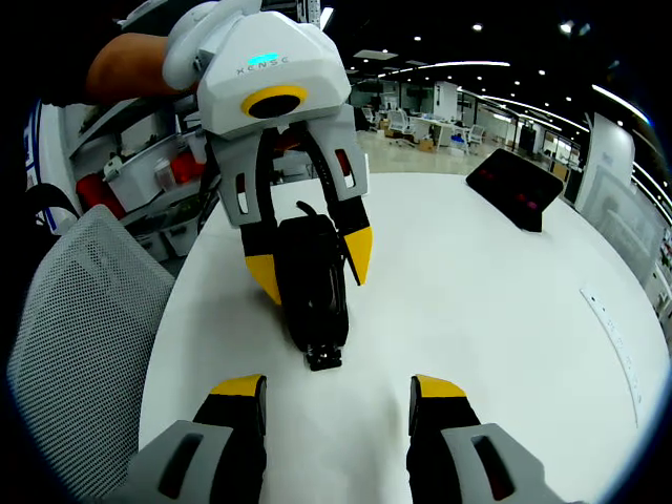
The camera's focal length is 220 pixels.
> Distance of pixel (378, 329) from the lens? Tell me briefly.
It's 0.185 m away.
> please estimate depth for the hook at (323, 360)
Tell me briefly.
Approximately 0.157 m.
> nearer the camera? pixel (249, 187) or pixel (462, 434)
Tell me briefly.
Pixel (462, 434) is closer to the camera.
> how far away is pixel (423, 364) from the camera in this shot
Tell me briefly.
Close to 0.155 m.
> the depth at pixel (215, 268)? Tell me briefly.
It's roughly 0.261 m from the lens.
